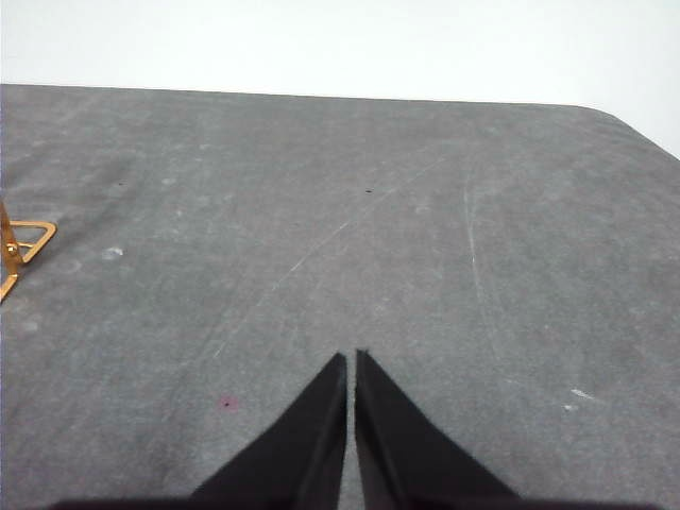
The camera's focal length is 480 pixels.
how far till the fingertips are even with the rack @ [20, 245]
9.1 in ahead.
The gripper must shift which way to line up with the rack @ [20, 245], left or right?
Left, judging by the image.
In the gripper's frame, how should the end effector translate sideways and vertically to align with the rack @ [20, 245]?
Move the gripper 9.6 in to the left and 2.0 in down.
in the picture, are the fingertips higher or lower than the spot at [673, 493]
In the picture, the fingertips appear higher than the spot at [673, 493].
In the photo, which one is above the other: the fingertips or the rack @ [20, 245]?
In the photo, the rack @ [20, 245] is above the fingertips.
